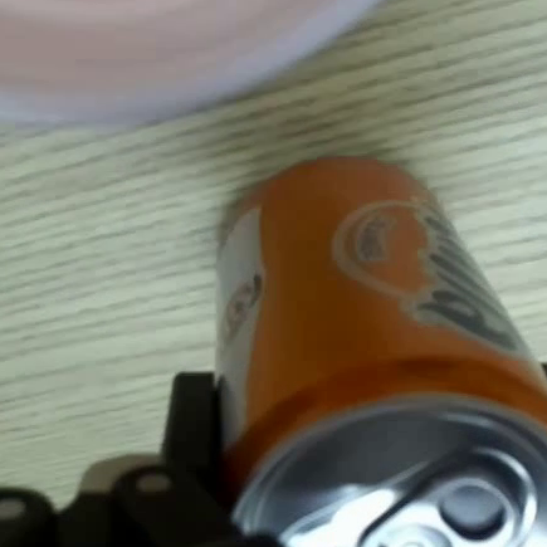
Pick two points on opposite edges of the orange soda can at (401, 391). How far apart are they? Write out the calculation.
True size: about 4.7 cm
Edge pixels: (221, 409), (546, 378)
Size in pixels = sqrt((546 - 221)^2 + (409 - 378)^2) = 326 px
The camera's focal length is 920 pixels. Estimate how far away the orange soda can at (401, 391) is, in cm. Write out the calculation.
Distance from the camera = focal length * true size / size in pixels = 920 * 4.7 / 326 = 13.3 cm
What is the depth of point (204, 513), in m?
0.116
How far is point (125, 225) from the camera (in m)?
0.225
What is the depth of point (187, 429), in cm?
14.1
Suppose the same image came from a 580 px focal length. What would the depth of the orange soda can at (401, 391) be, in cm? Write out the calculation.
Distance from the camera = focal length * true size / size in pixels = 580 * 4.7 / 326 = 8.4 cm
